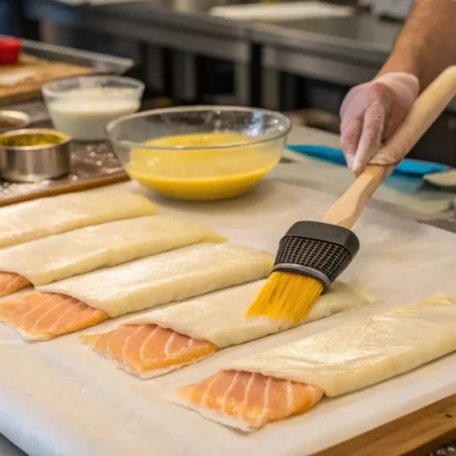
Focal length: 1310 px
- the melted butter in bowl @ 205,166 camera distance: 117.5 centimetres
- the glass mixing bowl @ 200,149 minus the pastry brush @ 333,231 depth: 15.5 centimetres
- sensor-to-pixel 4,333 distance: 95.4 centimetres
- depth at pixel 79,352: 92.9 centimetres
